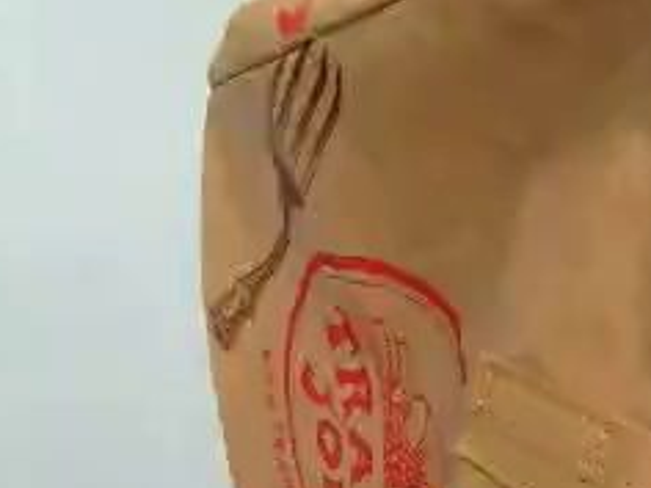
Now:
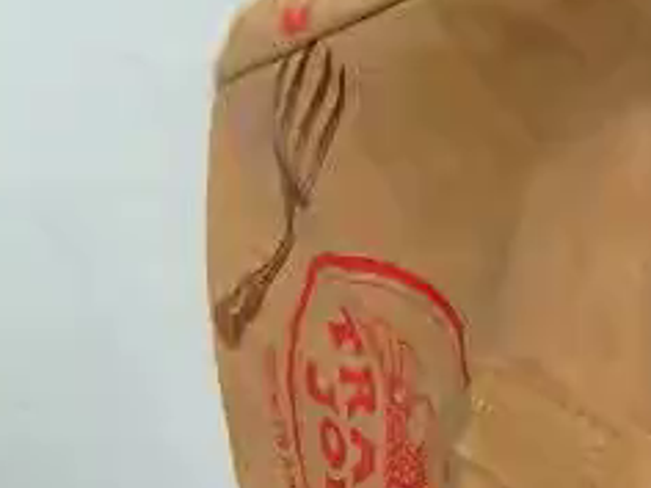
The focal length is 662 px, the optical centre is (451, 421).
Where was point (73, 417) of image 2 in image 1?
[171, 419]
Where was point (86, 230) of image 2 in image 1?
[184, 227]
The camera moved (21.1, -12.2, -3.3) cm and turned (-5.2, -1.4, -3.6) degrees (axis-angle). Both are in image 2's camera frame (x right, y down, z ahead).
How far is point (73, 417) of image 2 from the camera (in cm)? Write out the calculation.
In image 1: (171, 419)
Lens distortion: small
Corrected for the turn = (171, 419) rotated by (5.2, 1.4, 3.6) degrees = (191, 342)
Parallax in x = 191 − 73 = 118 px
Pixels from centre = 191 − 451 = -260 px
Depth = (focal length × move right − pixels from centre × move ahead) / parallax = (662 × 21.1 − (-260) × (-3.3)) / 118 = (13968.2 − 858) / 118 = 13110.2 / 118 = 111.1 cm
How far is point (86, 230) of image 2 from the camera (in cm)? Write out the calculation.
In image 1: (184, 227)
Lens distortion: small
Corrected for the turn = (184, 227) rotated by (5.2, 1.4, 3.6) degrees = (209, 146)
Parallax in x = 209 − 86 = 123 px
Pixels from centre = 209 − 451 = -242 px
Depth = (focal length × move right − pixels from centre × move ahead) / parallax = (662 × 21.1 − (-242) × (-3.3)) / 123 = (13968.2 − 798.6) / 123 = 13169.6 / 123 = 107.1 cm
